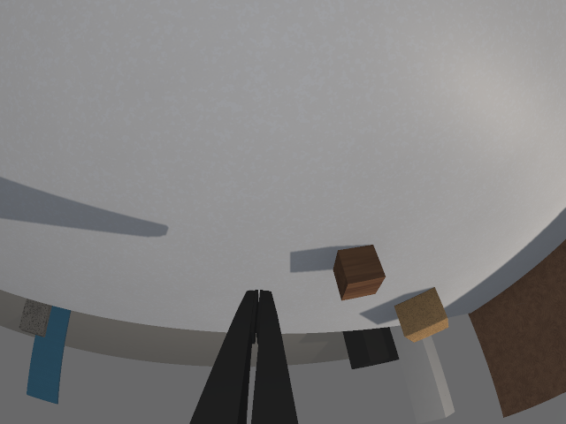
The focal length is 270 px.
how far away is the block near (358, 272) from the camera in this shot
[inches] 6.7 in
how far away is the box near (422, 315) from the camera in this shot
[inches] 10.9 in
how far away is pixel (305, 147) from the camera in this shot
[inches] 4.6 in
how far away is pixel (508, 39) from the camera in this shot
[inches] 3.1 in
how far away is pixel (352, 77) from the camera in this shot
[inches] 3.7 in
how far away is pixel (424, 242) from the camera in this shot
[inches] 7.8 in
